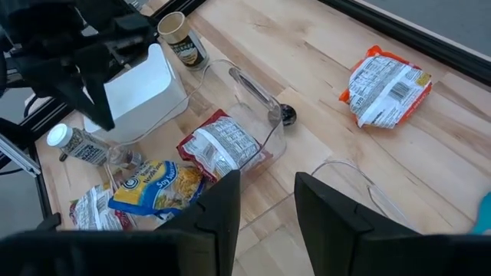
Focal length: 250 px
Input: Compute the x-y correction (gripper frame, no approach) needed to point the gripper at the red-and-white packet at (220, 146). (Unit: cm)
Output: left: 5.2, down: 9.5
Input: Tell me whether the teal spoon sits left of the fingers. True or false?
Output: False.
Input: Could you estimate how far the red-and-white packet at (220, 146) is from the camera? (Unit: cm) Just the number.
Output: 39.7
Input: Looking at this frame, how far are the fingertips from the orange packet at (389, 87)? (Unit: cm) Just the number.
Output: 34.2
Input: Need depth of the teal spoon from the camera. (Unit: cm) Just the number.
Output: 29.9
